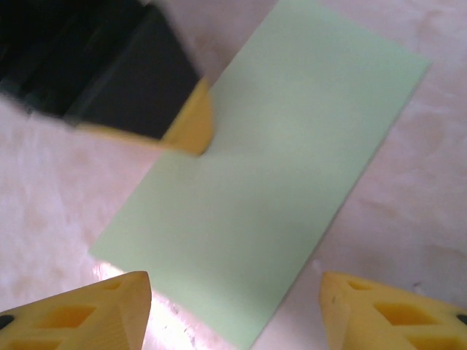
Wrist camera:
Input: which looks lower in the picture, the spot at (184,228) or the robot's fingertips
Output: the robot's fingertips
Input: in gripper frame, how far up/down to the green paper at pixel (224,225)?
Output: down 2.8 cm
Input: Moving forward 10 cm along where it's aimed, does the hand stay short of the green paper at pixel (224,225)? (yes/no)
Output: no
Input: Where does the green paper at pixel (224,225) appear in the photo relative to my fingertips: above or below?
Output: above
